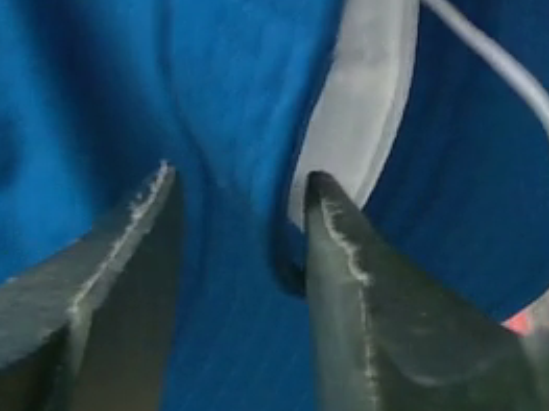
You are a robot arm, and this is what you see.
- What's the additional depth of the point at (x=213, y=74) compared with the point at (x=19, y=328) in millimeters? A rough figure will do. Reply in plain English.
- The additional distance from the camera to the point at (x=213, y=74), beyond the point at (x=19, y=328), is 67 millimeters.
- What's the depth to the point at (x=61, y=382) in millimeters? A rough figure will do. Reply in plain English.
- The point at (x=61, y=382) is at a depth of 72 millimeters.
- What's the 3D distance the point at (x=94, y=259) to the point at (x=213, y=74) in millimeters? A rough figure will do. Reply in plain English.
- The real-world distance between the point at (x=94, y=259) and the point at (x=213, y=74) is approximately 56 millimeters.
- How much farther away does the point at (x=239, y=147) sit than the point at (x=94, y=259) in millimeters? A rough figure will do. Reply in plain English.
- With the point at (x=94, y=259) set to zero depth, the point at (x=239, y=147) sits at 44 millimeters.
- closer to camera: the point at (x=284, y=105) or the point at (x=368, y=3)? Reply in plain English.
- For the point at (x=284, y=105) versus the point at (x=368, y=3), closer to the camera is the point at (x=284, y=105).
- Checking: how far is the point at (x=368, y=3) from the point at (x=19, y=328) in millimeters? A rough figure will do. Reply in plain English.
- Measured in 3D, the distance from the point at (x=368, y=3) to the point at (x=19, y=328) is 101 millimeters.
